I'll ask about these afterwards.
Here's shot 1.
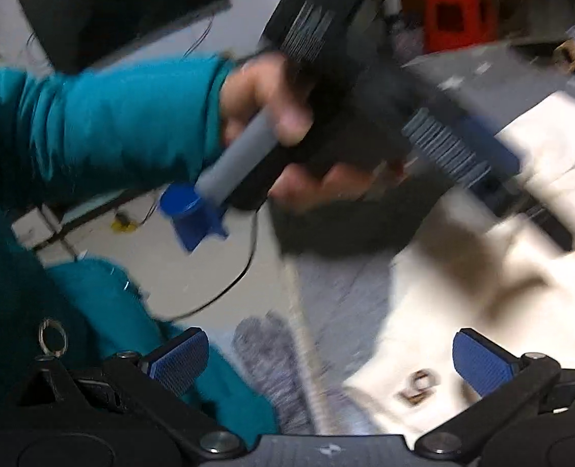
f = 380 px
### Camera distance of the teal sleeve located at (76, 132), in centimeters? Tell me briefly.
About 25.6 centimetres.

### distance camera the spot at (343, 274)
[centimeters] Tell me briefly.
25.5 centimetres, roughly.

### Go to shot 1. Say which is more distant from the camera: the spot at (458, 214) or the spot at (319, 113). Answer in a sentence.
The spot at (458, 214) lies farther out.

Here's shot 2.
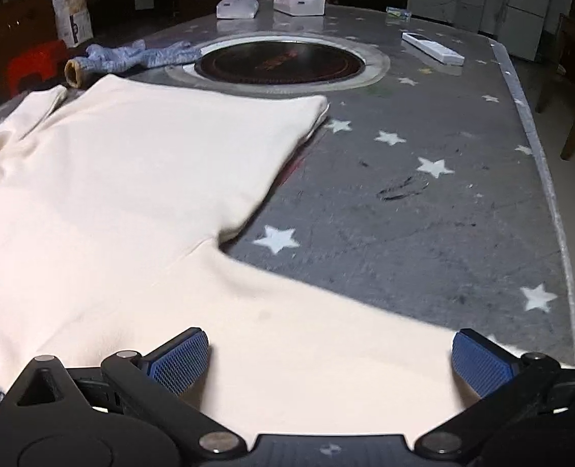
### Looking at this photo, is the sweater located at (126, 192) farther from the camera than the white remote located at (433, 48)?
no

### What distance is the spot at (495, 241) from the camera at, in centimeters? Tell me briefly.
Roughly 21.9 centimetres.

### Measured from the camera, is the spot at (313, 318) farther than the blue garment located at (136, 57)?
no

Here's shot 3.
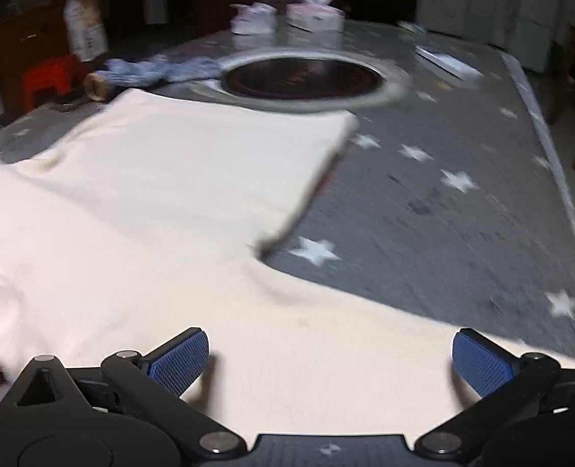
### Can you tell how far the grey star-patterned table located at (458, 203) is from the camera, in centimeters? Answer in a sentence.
It's roughly 26.3 centimetres from the lens.

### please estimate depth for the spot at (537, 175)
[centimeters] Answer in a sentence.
Its depth is about 30.0 centimetres.

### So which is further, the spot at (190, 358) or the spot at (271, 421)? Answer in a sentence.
I'd go with the spot at (271, 421).

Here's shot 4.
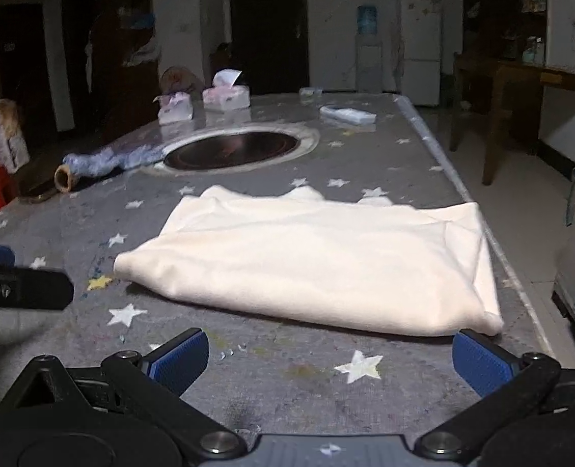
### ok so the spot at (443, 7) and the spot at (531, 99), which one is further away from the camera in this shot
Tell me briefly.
The spot at (443, 7), by depth.

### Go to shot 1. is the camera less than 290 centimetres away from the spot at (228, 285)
yes

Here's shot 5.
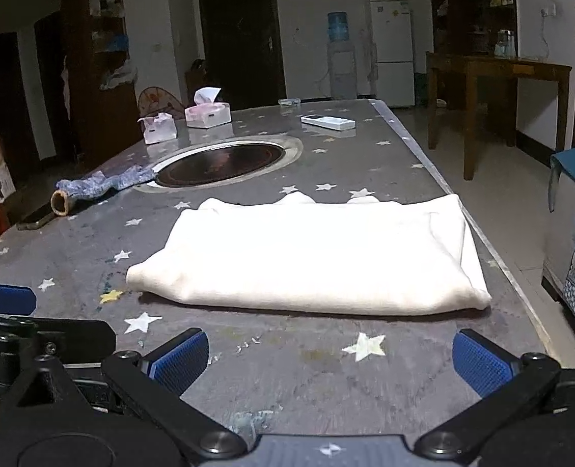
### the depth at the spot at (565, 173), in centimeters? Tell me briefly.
Around 94.5 centimetres.

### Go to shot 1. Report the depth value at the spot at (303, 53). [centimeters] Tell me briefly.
About 16.3 centimetres from the camera.

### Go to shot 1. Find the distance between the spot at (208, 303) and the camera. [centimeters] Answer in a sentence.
It's roughly 118.8 centimetres from the lens.

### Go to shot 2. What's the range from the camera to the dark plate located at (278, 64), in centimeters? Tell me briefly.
About 47.8 centimetres.

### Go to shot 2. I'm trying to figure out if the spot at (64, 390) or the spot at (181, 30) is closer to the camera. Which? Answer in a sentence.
I'd say the spot at (64, 390).

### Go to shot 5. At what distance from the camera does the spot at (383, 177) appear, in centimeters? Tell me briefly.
Approximately 48.9 centimetres.

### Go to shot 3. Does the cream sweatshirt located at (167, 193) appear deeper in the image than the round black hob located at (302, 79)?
no

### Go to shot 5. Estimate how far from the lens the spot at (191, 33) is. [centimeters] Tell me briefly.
432.4 centimetres or so.

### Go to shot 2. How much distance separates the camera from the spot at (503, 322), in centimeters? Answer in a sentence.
It's 17.3 centimetres away.

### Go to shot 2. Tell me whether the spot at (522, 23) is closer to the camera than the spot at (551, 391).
no

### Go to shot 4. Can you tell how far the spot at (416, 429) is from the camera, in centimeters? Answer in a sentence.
I'd estimate 16.2 centimetres.

